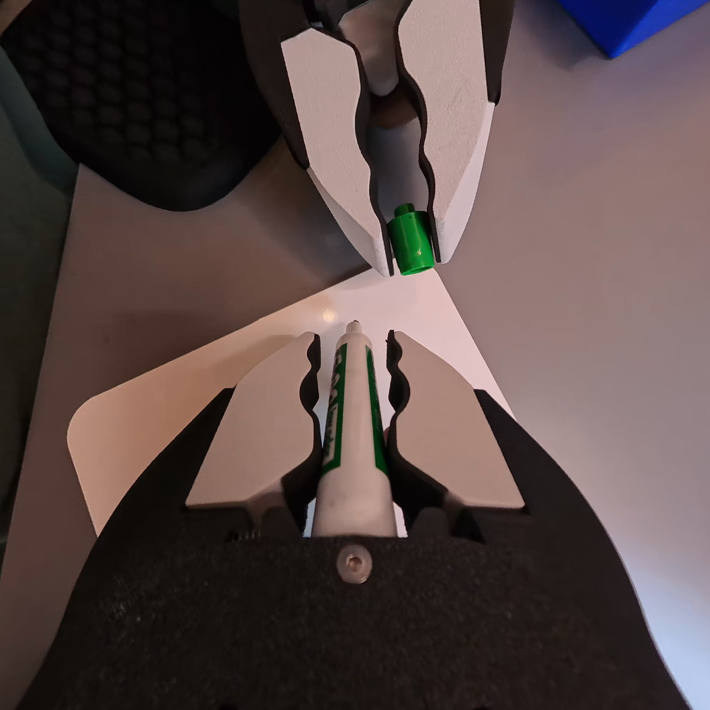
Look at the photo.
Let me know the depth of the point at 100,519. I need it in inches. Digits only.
6.3

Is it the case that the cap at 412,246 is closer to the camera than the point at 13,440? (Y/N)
Y

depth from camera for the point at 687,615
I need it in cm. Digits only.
15.3

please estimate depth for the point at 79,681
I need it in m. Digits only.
0.039

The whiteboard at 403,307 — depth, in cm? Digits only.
17.7

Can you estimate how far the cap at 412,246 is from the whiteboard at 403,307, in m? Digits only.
0.054

